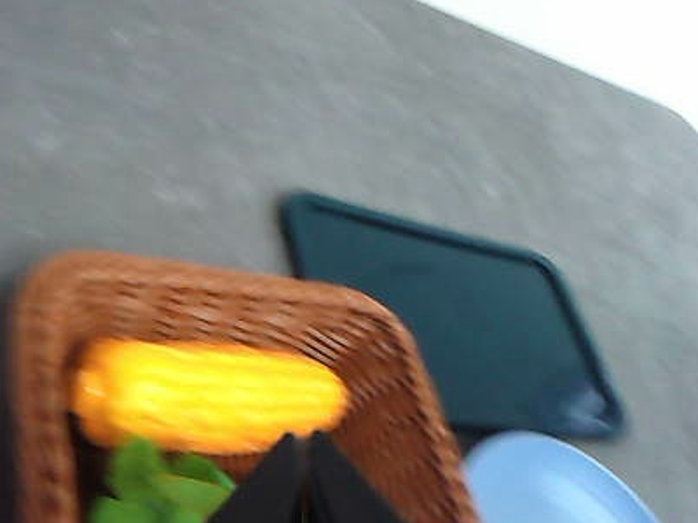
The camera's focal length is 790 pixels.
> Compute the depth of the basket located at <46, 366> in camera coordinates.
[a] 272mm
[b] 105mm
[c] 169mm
[a] 272mm
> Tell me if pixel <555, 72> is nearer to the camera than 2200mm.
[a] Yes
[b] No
[a] Yes
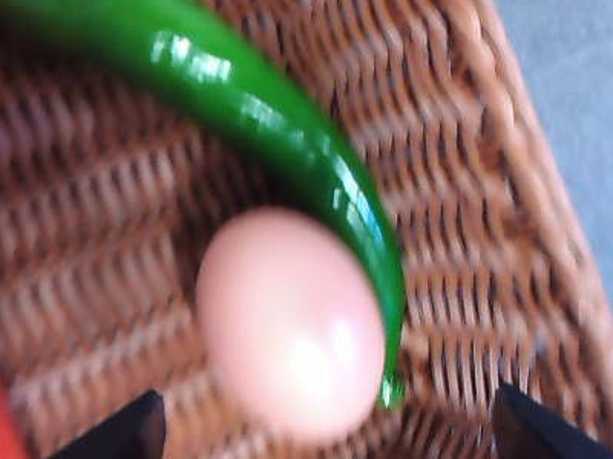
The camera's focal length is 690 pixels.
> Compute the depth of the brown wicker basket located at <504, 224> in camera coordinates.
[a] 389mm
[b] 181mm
[b] 181mm
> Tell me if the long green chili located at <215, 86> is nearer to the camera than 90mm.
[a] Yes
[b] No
[b] No
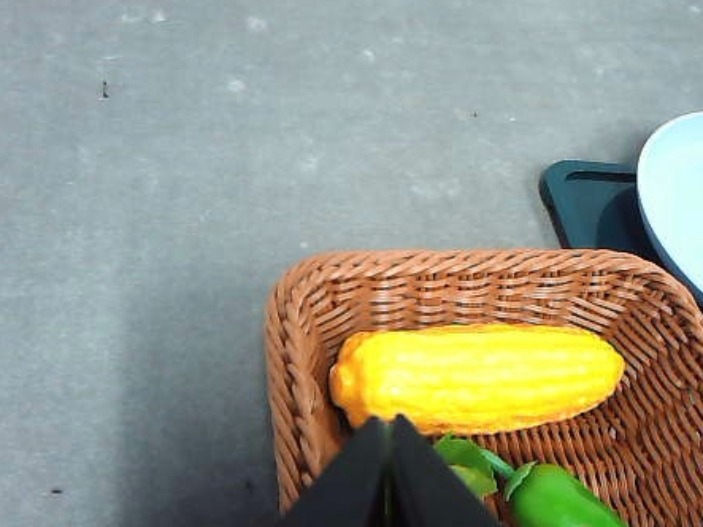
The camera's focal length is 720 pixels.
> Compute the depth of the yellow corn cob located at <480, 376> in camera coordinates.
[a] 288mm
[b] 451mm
[a] 288mm
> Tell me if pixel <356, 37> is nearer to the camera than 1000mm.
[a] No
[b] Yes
[b] Yes
